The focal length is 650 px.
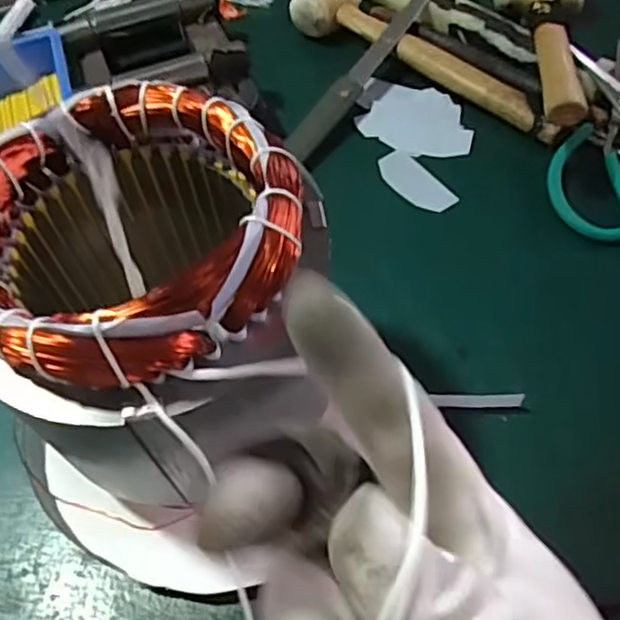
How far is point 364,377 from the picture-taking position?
160mm

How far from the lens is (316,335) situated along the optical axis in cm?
15.8

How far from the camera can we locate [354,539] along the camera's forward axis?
0.433ft

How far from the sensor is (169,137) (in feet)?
0.987

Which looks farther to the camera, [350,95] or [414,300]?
[350,95]

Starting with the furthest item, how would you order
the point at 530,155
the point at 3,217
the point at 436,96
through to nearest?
1. the point at 436,96
2. the point at 530,155
3. the point at 3,217

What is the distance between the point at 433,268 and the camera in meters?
0.439

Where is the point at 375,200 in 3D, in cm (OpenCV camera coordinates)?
(4.8, -8.0, 47.6)

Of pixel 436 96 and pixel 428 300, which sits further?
pixel 436 96

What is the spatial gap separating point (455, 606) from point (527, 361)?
279mm

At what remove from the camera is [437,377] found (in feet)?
1.281

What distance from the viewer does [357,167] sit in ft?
1.638

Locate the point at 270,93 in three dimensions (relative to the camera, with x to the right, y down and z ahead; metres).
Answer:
(-0.033, -0.185, 0.558)

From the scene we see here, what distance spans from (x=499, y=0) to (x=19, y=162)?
47.6cm

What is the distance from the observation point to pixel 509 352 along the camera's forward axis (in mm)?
397

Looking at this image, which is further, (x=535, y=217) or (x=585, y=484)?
(x=535, y=217)

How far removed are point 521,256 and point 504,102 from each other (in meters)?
0.139

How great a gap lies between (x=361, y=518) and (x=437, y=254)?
331mm

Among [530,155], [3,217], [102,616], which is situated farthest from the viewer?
[530,155]

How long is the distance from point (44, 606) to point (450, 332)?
274 millimetres

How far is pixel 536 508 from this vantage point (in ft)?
1.132

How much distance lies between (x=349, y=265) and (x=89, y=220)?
18.9 centimetres

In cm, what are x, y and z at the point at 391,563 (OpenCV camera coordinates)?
(1.6, 5.1, 13.2)
